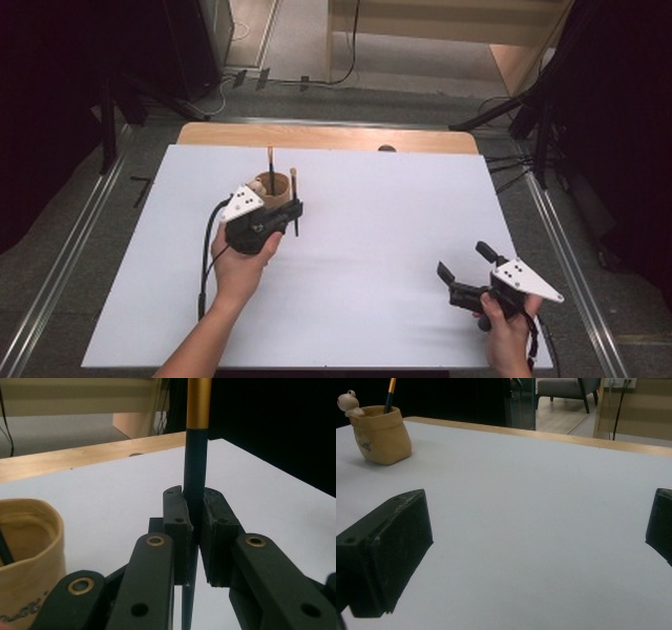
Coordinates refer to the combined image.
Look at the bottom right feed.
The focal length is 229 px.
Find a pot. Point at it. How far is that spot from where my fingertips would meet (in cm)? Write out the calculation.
Where the fingertips would meet: pixel (540, 521), depth ≈ 11.2 cm
Pot: pixel (381, 438), depth ≈ 34.7 cm
Ahead = object depth - fingertip depth = 34.7 - 11.2 = 23.5 cm
Right of the fingertips ≈ -22.5 cm
Down from the fingertips ≈ -11.0 cm
Straight-line distance = √(ahead² + right² + down²) = √(23.5² + (-22.5)² + (-11.0)²) = 34.3 cm
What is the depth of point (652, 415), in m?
1.31
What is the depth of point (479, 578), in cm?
18.8
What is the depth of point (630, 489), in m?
0.28
